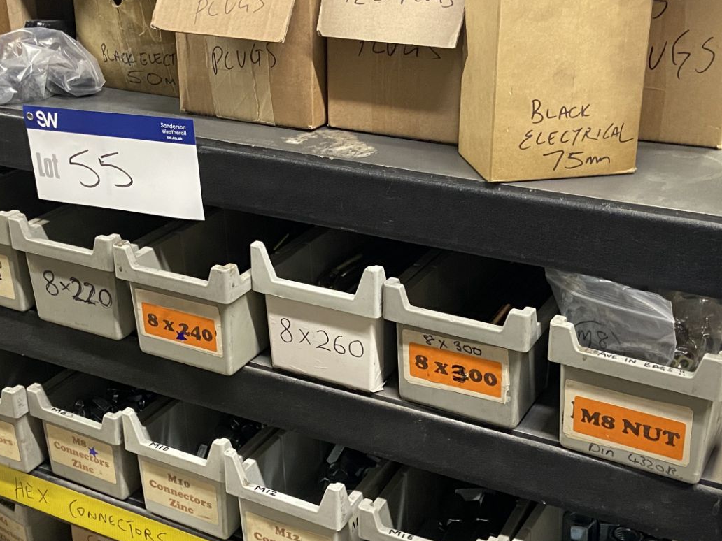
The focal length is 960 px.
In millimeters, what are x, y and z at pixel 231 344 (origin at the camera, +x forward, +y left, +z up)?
(1085, 146, -84)

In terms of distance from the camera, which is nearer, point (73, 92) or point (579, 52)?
point (579, 52)

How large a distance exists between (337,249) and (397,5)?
403 mm

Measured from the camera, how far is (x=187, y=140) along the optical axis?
1.03 meters

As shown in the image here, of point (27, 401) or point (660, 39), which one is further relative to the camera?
point (27, 401)

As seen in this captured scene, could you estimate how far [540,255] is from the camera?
88cm

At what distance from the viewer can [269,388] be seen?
1.10 m

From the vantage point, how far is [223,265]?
3.46 ft

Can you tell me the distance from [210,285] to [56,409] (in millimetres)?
386

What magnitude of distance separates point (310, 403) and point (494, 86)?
426 millimetres

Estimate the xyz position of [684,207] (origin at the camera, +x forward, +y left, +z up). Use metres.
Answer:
(0.83, -0.28, 0.05)

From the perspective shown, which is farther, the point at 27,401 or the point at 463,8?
the point at 27,401

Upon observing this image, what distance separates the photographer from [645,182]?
88 cm

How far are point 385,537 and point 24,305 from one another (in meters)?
0.56

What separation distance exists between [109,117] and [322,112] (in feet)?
0.78

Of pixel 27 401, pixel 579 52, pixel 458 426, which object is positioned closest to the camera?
pixel 579 52

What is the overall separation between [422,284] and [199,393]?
301 mm

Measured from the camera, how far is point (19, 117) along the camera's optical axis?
112 centimetres

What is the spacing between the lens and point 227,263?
1320mm

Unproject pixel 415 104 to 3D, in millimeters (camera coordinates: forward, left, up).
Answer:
(996, -56, 172)

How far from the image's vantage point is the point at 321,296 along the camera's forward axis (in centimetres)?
101

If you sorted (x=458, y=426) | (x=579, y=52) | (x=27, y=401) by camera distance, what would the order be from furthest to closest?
(x=27, y=401)
(x=458, y=426)
(x=579, y=52)

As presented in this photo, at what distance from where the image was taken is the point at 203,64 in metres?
1.06
